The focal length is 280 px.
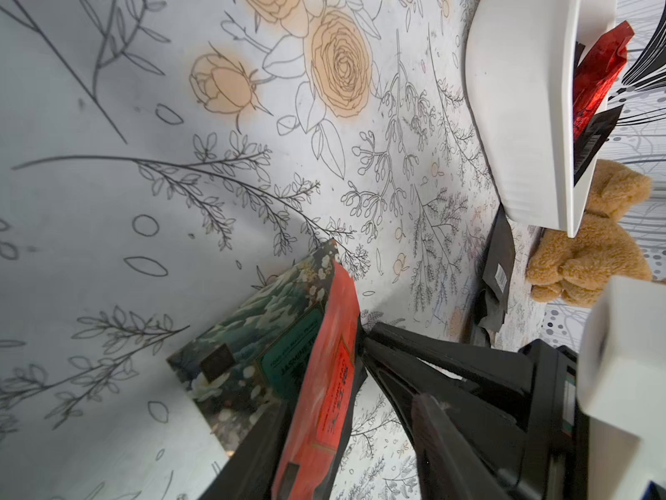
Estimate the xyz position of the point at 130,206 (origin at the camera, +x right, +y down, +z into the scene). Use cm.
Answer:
(-5.6, -1.1, 8.1)

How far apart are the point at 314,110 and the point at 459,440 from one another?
117 mm

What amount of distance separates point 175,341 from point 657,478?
0.146 metres

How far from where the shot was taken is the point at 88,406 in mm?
81

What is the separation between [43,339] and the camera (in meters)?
0.074

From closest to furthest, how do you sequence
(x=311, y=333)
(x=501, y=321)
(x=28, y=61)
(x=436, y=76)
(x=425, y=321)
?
1. (x=28, y=61)
2. (x=311, y=333)
3. (x=436, y=76)
4. (x=425, y=321)
5. (x=501, y=321)

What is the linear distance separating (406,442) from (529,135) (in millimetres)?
236

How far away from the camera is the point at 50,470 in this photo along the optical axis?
0.256 feet

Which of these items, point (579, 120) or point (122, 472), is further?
point (579, 120)

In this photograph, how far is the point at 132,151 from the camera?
80 millimetres

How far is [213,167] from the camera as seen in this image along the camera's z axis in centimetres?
9.5

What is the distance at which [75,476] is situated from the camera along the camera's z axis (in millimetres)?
82

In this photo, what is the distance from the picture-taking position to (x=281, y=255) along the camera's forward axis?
117 mm

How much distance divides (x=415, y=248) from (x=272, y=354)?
117mm

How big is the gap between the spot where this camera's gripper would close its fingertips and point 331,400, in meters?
0.013

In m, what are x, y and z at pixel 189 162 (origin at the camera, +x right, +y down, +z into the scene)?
(-0.044, -0.025, 0.090)

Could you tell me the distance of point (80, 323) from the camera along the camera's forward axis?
7.8 cm

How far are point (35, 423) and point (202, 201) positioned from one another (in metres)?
0.067

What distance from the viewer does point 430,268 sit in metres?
0.206

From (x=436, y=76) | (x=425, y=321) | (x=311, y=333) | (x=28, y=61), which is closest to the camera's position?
(x=28, y=61)

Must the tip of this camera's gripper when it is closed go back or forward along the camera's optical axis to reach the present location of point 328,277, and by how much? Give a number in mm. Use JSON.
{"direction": "forward", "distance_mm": 35}

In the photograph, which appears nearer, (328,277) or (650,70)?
(328,277)

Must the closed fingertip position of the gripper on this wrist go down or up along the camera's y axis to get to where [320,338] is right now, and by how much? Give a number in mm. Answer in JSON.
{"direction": "up", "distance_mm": 22}

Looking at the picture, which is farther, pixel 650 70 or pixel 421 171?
pixel 650 70

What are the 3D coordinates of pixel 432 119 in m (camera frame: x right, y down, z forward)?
(0.065, -0.078, 0.179)

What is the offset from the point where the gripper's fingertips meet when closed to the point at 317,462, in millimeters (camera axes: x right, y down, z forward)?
(-10, 18, 3)

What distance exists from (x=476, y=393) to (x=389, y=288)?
0.224 feet
